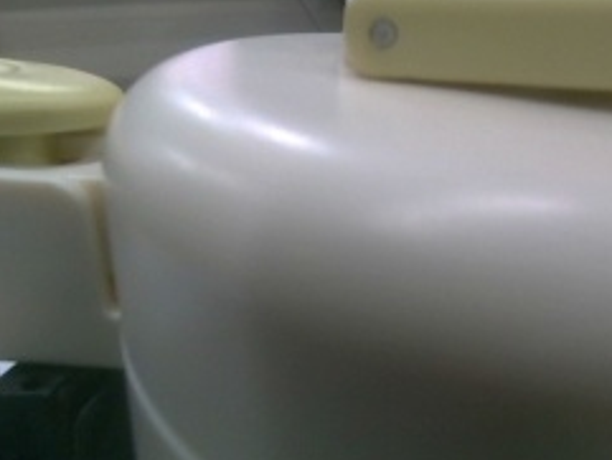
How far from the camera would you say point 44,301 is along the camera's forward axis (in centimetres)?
7.3

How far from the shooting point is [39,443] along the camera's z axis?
71mm

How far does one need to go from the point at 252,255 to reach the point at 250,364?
11 millimetres

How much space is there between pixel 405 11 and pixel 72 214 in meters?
0.044

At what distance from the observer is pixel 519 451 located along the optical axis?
1.77 inches

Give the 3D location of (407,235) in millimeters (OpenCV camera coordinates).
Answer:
(9, 0, 46)

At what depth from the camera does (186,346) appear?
0.189 feet

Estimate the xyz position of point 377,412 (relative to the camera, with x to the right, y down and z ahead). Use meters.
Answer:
(0.006, 0.016, 0.049)

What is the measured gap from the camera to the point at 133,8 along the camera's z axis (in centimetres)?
131.2

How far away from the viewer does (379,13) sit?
64mm

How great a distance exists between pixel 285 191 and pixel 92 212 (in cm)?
2.8

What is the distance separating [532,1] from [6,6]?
1.351 meters

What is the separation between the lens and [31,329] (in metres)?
0.075

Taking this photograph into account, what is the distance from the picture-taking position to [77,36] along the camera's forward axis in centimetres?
128.4

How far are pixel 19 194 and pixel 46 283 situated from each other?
0.011m

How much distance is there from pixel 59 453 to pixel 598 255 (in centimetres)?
6.6

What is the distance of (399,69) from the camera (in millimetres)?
66

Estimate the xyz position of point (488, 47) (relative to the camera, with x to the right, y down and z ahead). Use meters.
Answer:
(0.020, -0.020, 0.060)
